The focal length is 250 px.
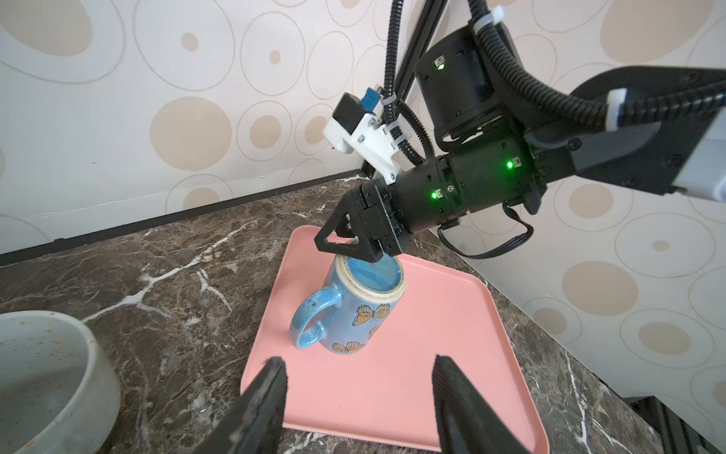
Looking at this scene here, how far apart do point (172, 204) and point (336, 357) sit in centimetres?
33.1

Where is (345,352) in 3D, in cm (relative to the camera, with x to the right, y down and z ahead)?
(-1.8, 14.4, 31.2)

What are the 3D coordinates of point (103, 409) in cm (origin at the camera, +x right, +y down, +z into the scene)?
(-18.1, 12.0, 17.8)

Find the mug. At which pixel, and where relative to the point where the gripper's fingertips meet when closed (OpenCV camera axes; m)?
[362, 314], offset (0.002, 0.033, 0.165)

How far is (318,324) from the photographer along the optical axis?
285 mm

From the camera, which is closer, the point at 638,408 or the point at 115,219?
the point at 115,219

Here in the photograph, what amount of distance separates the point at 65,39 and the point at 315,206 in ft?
1.14

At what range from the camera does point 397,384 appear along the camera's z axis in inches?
12.35

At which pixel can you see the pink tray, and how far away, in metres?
[392,392], 0.305 metres

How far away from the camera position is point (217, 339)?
282 millimetres

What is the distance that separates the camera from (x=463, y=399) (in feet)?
0.23

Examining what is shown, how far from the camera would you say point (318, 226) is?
1.527 feet

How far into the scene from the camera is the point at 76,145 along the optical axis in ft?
0.92

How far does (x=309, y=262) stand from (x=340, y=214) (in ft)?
0.57

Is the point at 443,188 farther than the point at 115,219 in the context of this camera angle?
No

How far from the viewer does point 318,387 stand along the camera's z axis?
0.923 ft

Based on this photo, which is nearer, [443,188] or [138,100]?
[443,188]

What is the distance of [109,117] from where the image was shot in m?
0.29

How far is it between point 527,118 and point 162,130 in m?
0.41
